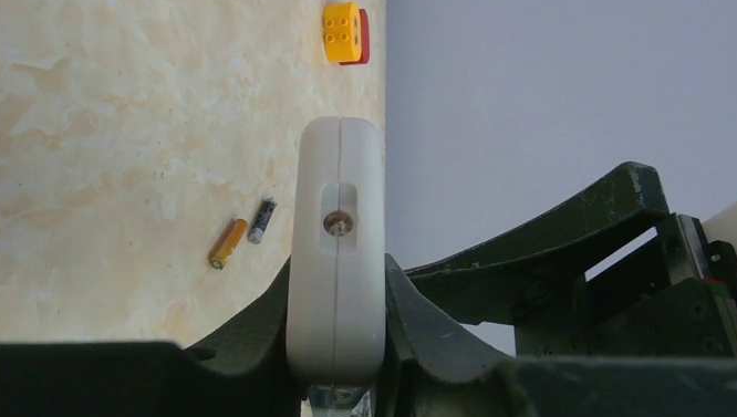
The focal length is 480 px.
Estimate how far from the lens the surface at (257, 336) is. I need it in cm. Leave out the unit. 8.4
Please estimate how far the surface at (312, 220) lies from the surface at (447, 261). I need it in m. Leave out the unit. 0.112
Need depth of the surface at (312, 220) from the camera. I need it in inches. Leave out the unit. 3.5
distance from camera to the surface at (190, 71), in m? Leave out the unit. 0.295
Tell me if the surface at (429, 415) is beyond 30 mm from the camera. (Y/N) Y.
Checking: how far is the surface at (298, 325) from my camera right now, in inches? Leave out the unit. 3.2
